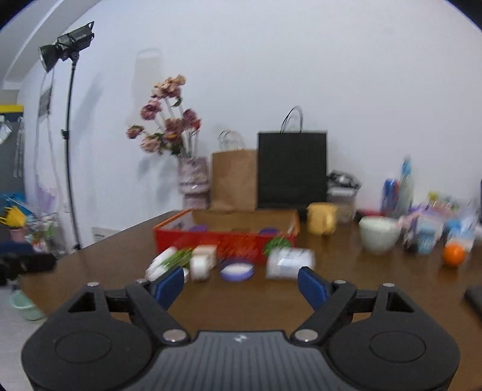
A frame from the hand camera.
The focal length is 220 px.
Would the white tape roll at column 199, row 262 need a longer hook than the yellow mug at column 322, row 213 to pull it in to the camera? no
To bring the white bowl at column 379, row 232 to the middle of the view, should the viewport pan right or left? right
Would a person facing the camera need to reach to their right to get the yellow mug? no
Turning the image 90 degrees clockwise, in which half would the yellow mug land, top or bottom? bottom
